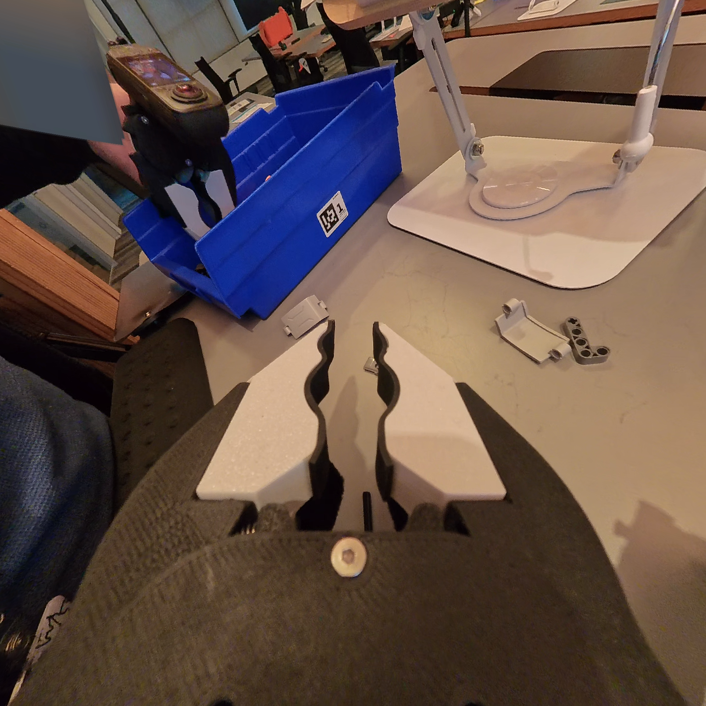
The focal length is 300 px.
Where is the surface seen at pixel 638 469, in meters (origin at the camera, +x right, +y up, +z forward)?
(0.139, -0.057, 0.144)

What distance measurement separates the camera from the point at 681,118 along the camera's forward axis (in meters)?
0.259

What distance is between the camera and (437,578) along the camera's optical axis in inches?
1.85

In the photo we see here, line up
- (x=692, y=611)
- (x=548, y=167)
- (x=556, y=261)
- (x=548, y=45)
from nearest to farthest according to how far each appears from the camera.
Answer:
1. (x=692, y=611)
2. (x=556, y=261)
3. (x=548, y=167)
4. (x=548, y=45)

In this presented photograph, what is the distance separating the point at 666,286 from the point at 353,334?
21.2cm

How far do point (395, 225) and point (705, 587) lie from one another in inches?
12.66

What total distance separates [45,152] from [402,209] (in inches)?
13.93

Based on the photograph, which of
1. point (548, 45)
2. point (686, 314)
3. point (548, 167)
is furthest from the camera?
point (548, 45)

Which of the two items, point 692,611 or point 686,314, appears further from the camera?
point 686,314

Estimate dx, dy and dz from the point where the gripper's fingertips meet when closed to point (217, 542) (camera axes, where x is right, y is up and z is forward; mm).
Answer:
(-25, -50, -98)

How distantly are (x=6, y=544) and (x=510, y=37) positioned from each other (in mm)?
847

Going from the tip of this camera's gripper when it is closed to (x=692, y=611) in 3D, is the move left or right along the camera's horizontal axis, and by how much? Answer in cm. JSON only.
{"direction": "right", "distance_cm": 13.2}

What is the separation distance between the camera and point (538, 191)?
257mm

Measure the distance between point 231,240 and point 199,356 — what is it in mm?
132

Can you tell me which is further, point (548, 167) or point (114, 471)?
point (548, 167)

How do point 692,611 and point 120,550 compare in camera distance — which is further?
point 692,611

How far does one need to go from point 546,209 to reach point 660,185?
7.5 cm

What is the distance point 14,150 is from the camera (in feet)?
0.884

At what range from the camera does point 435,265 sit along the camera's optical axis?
270mm

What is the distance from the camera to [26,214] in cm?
317.9

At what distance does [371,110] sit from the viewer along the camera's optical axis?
0.986ft

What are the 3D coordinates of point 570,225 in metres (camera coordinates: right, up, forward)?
(0.173, 0.102, 0.235)

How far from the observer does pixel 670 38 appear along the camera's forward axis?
0.519 ft

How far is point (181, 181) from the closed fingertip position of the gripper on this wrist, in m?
0.282

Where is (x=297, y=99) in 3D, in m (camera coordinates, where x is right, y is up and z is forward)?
(-0.075, 0.344, 0.402)

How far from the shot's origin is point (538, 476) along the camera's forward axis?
6.7cm

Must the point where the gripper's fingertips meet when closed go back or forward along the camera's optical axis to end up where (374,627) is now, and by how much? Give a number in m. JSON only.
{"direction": "back", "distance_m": 0.110}
